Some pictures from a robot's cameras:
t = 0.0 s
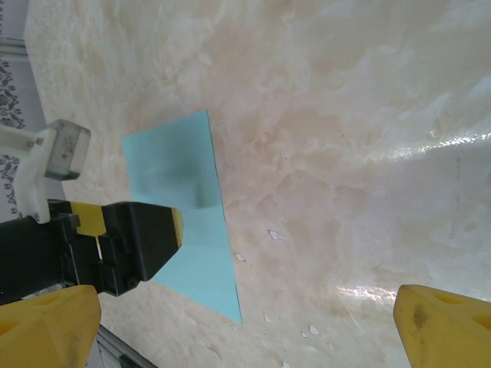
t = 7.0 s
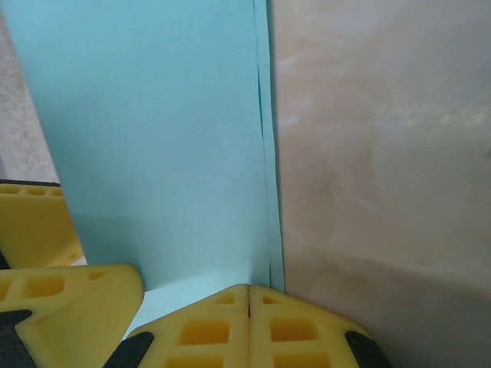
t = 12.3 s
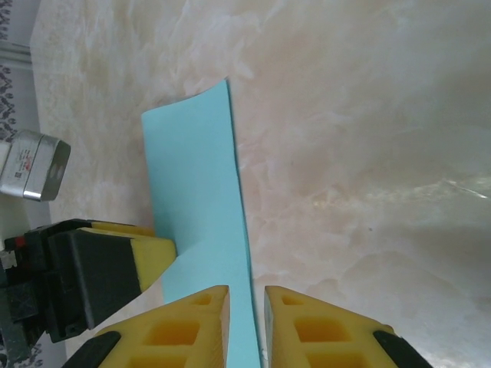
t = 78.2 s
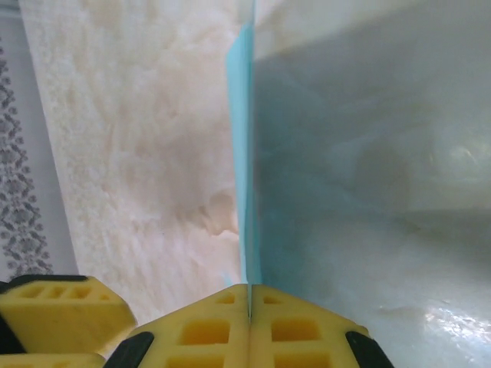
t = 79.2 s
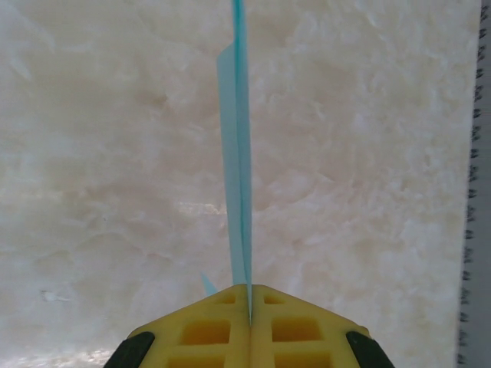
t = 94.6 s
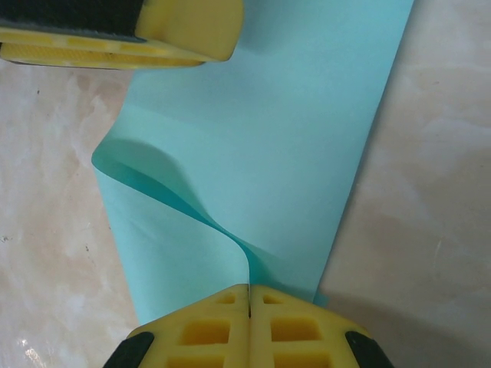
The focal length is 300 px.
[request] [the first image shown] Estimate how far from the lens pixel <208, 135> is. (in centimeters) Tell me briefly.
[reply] 25.8 cm.
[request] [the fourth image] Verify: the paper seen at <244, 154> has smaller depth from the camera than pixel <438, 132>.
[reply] nope
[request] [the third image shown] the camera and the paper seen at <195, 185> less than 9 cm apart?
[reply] nope
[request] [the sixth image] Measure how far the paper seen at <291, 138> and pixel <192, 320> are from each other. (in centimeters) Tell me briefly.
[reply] Straight line: 5.8 cm.
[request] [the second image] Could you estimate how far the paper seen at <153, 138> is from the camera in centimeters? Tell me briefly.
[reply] That's 9.0 cm.
